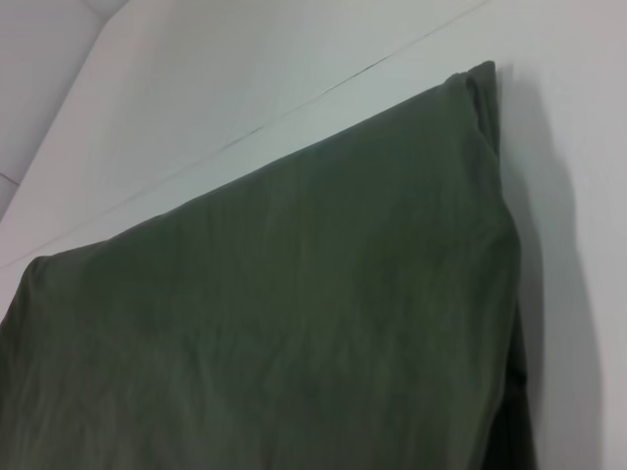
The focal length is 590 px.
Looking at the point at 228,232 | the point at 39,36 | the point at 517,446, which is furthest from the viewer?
the point at 39,36

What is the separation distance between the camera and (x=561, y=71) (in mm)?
289

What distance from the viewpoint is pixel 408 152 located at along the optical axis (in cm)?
32.3

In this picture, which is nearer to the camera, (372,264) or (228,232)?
(372,264)

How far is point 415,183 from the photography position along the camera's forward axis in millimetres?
304

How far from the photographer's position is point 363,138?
1.172 ft

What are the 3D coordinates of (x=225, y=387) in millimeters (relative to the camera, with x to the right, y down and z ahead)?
(-50, 80, 322)

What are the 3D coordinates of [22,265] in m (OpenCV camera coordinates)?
(-0.359, 0.033, 0.724)

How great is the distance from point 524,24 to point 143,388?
311 mm

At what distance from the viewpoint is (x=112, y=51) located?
1.07 meters

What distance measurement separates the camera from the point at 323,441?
0.853 ft

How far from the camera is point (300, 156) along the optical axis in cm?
39.3

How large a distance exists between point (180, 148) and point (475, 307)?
0.41m

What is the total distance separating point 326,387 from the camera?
0.900 feet

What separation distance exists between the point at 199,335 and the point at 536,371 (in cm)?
21.4

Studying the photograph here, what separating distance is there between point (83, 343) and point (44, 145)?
2.204 ft

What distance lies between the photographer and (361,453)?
0.798 ft

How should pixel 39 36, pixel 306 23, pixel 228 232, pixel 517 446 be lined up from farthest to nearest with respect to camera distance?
pixel 39 36, pixel 306 23, pixel 228 232, pixel 517 446

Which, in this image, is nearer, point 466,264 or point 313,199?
point 466,264

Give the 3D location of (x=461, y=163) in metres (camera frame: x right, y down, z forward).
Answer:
(0.070, -0.037, 0.290)

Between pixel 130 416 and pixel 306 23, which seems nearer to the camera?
pixel 130 416

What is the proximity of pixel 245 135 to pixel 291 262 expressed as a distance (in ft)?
0.62
